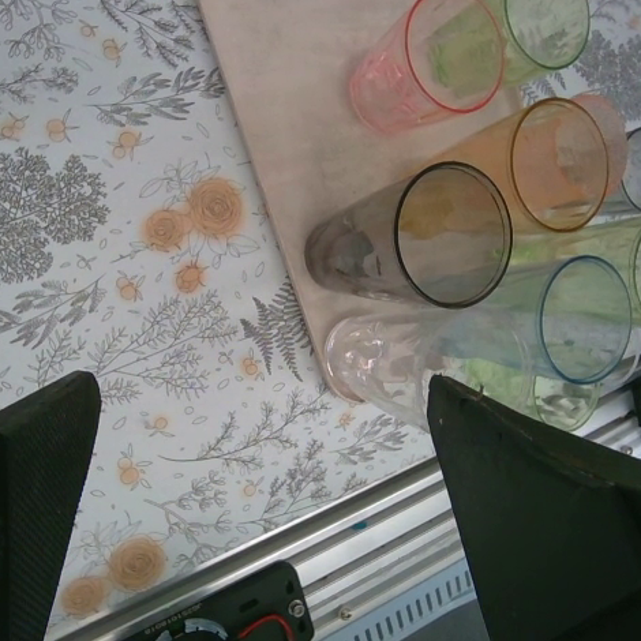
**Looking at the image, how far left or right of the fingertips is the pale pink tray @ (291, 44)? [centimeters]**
2.1 cm to the right

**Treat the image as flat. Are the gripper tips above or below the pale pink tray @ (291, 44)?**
below

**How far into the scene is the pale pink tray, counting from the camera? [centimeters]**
41.2 cm

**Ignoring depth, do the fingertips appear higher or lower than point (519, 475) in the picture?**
higher

